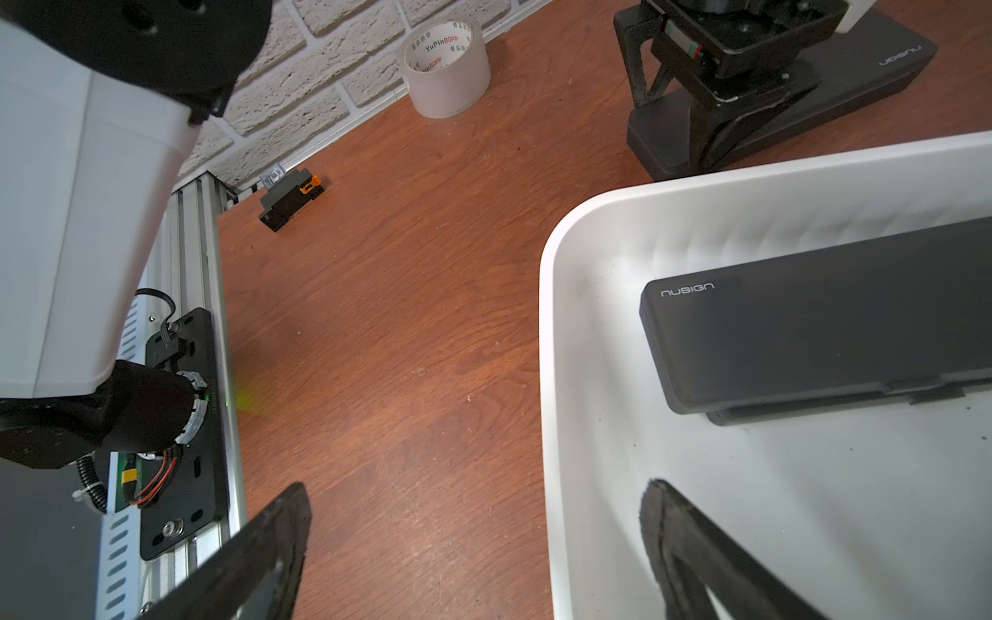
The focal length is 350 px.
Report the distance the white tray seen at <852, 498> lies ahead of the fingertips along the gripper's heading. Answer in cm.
5.8 cm
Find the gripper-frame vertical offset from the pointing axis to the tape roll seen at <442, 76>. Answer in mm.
Up by 125 mm
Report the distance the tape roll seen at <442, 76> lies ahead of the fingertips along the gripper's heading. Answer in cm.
36.0 cm
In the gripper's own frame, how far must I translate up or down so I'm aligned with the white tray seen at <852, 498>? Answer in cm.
Down by 7.5 cm
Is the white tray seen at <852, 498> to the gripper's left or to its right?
Right
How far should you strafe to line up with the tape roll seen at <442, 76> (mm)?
Left by 41 mm
